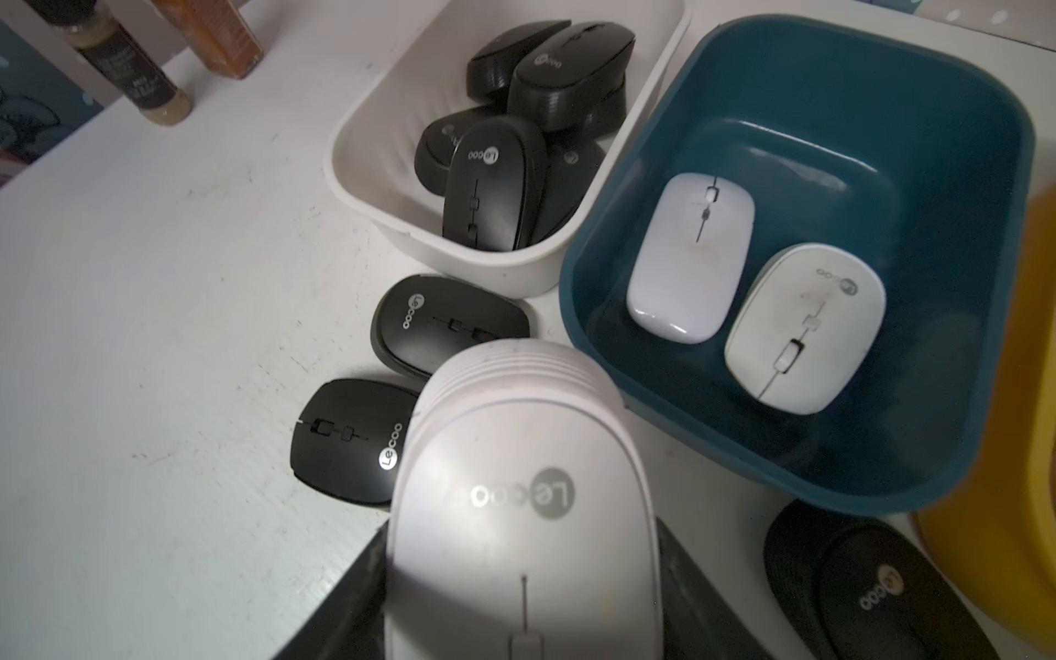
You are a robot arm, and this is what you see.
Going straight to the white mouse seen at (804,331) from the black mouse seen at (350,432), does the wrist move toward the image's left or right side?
right
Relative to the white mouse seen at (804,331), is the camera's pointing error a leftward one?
yes
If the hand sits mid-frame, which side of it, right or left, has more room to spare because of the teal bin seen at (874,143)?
left
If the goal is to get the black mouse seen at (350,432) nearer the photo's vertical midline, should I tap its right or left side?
left
